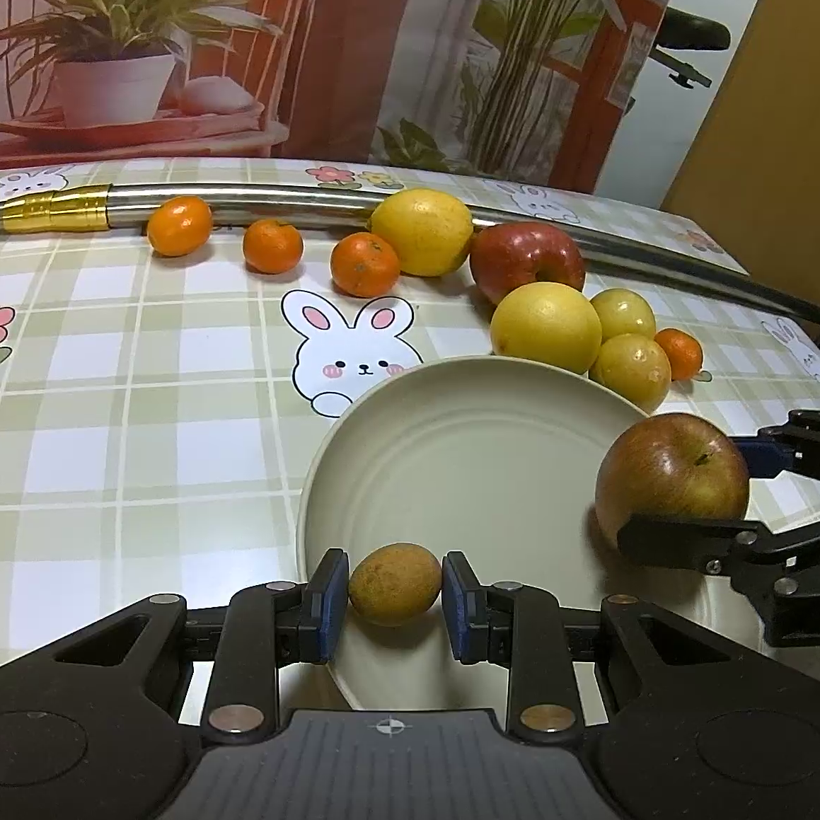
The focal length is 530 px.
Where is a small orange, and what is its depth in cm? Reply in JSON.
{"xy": [364, 264], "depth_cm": 26.9}
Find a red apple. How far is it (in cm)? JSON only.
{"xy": [513, 255], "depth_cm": 27.2}
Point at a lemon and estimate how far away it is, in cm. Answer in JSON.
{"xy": [426, 226], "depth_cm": 28.3}
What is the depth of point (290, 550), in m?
0.184
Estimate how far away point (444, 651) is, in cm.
16.8
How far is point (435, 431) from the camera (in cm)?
22.5
